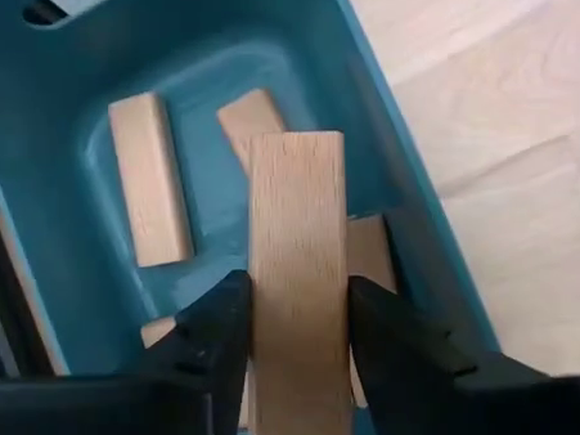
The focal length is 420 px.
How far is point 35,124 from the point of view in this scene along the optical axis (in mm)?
176

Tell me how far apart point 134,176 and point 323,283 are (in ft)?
0.406

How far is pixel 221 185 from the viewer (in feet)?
0.636

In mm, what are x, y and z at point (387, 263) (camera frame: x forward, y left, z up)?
(174, -40, -19)

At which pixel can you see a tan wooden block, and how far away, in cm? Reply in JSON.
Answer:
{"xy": [293, 249], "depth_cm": 10.1}

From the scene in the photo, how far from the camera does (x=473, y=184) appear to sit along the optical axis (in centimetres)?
17.9

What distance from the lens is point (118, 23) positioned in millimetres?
162

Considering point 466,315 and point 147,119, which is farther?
point 147,119

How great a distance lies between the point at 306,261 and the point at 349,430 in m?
0.040

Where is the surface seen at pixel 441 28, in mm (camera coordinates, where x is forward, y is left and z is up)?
(181, -64, 80)

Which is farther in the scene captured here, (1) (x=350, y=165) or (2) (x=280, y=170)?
(1) (x=350, y=165)

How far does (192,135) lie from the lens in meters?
0.196

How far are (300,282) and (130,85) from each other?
14.6 centimetres

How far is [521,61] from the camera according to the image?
177 millimetres

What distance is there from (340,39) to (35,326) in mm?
198

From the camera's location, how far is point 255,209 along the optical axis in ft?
0.338

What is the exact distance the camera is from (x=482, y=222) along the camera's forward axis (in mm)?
179

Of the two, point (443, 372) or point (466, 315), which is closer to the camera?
point (443, 372)
